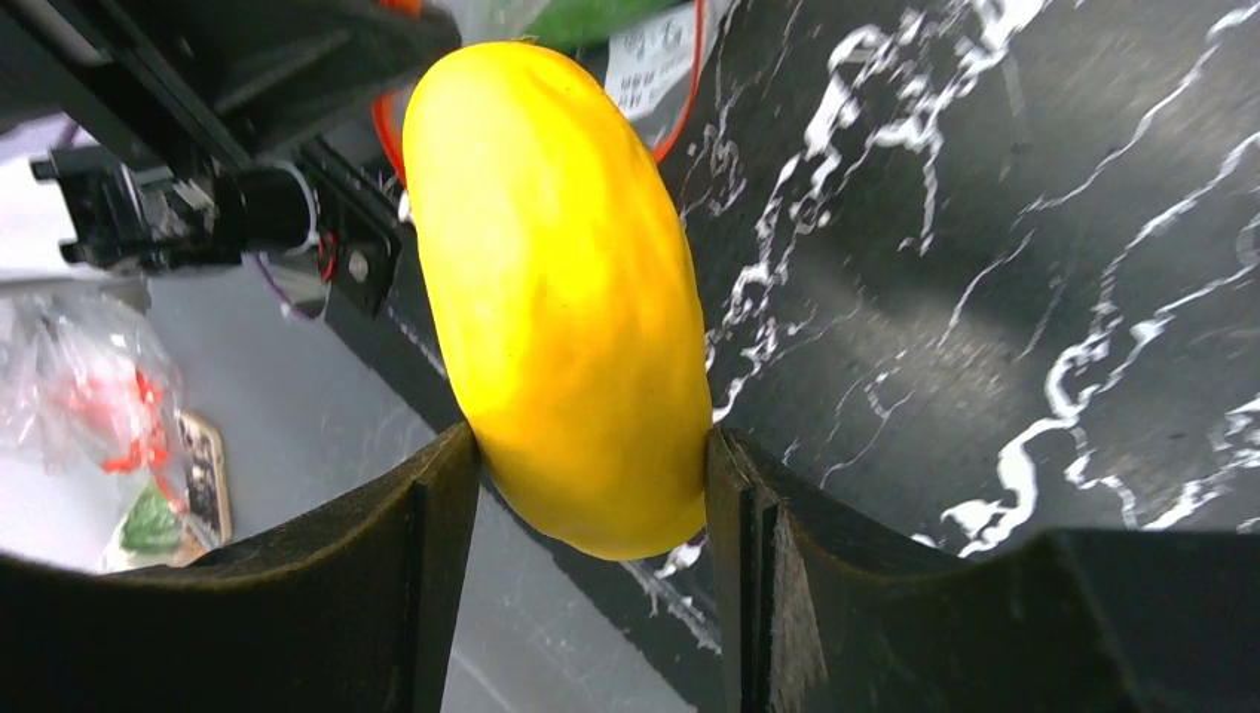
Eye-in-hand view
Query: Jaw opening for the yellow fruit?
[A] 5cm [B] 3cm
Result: A
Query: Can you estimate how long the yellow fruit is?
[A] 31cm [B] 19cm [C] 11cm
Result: C
